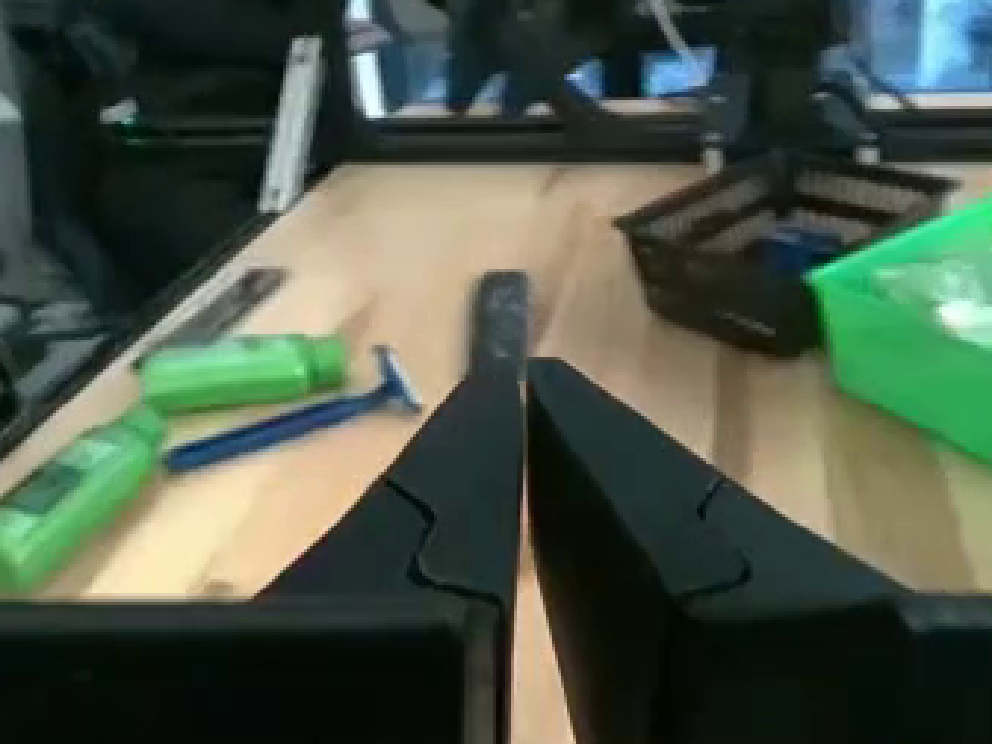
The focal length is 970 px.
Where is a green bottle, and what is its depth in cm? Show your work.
Pixel: (45, 521)
Edges: (39, 471), (91, 535)
Apparent size = √((91 - 39)² + (535 - 471)²) = 82 px
Actual size ≈ 3.3 cm
Distance = focal length · actual size / apparent size = 970 · 3.3 / 82 = 39.0 cm
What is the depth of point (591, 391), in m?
0.10
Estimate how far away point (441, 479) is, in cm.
7.5
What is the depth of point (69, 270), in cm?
159.2
